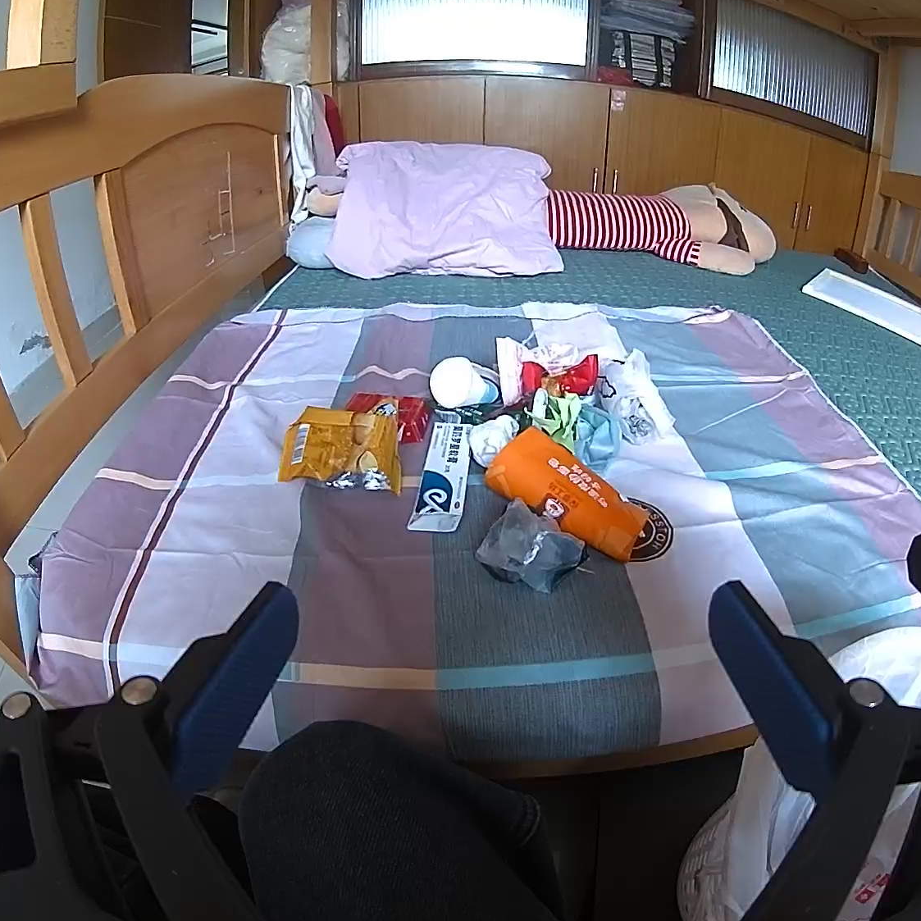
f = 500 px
A gripper closing on the grey wad needs an opening of about 68 millimetres.
The camera sees the orange pack at a depth of 412 millimetres.
The vector from the grey wad at (531, 548) to the trash at (515, 452) has a length of 98 millimetres.
From the lens, the grey wad is about 360 millimetres away.
